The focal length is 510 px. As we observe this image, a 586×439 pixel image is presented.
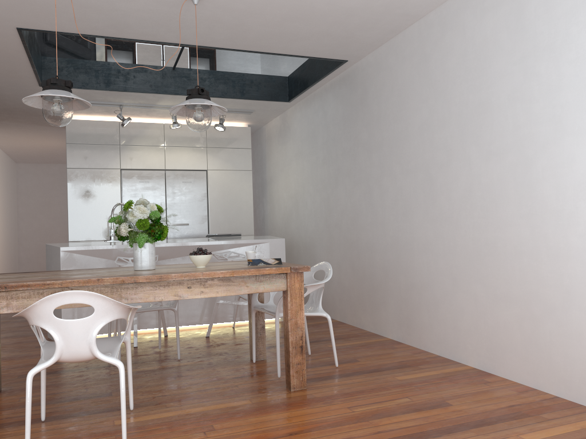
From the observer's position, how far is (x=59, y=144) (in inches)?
328

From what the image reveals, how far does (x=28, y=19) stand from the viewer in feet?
11.8

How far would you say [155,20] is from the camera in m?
3.68

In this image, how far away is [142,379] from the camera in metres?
3.34

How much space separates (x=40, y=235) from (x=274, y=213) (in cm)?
586

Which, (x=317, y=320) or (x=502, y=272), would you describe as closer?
(x=502, y=272)

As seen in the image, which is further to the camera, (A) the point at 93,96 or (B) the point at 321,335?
(A) the point at 93,96

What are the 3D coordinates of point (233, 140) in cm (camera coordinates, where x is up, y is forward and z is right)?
(110, 709, -84)

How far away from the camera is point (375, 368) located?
3416mm

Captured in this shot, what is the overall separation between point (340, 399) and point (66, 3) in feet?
10.0

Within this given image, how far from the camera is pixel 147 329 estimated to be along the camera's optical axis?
16.1 feet

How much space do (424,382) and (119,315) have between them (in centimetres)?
183

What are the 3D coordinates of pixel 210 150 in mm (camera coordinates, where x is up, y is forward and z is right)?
(947, 6970, -1136)

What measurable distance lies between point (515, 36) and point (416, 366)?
2168mm

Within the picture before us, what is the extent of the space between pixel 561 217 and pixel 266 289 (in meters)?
1.66

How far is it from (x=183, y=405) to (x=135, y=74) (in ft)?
12.7

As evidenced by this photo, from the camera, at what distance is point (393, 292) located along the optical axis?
426cm

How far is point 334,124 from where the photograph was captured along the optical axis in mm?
5240

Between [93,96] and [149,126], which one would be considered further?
[149,126]

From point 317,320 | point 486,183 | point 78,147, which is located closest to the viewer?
point 486,183

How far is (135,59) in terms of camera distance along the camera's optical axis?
17.5 ft

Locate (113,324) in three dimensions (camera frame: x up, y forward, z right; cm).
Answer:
(-98, 472, -167)

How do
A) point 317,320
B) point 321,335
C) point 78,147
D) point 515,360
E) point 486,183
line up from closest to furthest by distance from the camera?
point 515,360 < point 486,183 < point 321,335 < point 317,320 < point 78,147
